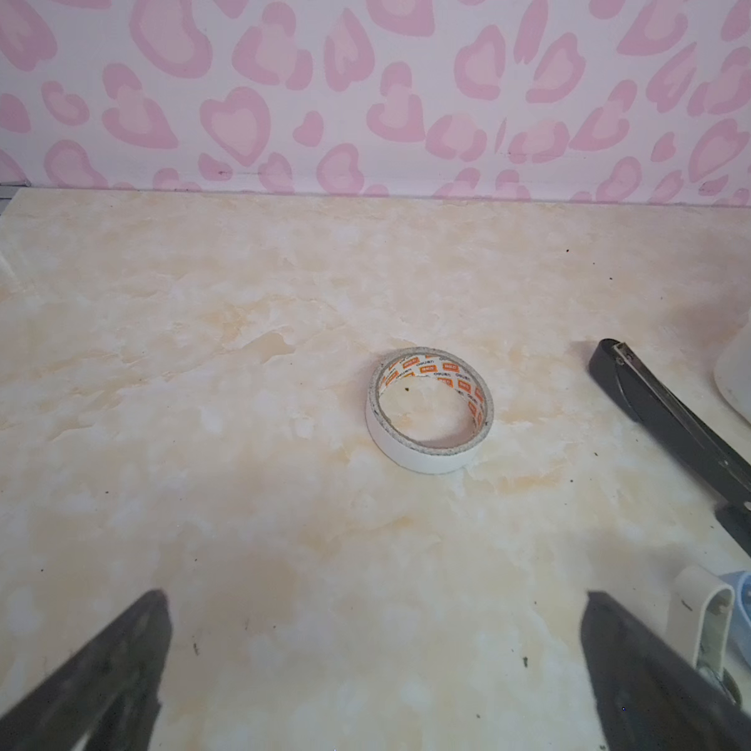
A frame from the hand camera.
1. Should someone push the tape roll leftward, as the camera sees it, to bring it within the gripper's reach?
yes
2. In the camera's view, shifting the gripper which way, left or right, would narrow the sideways gap to the tape roll?
right
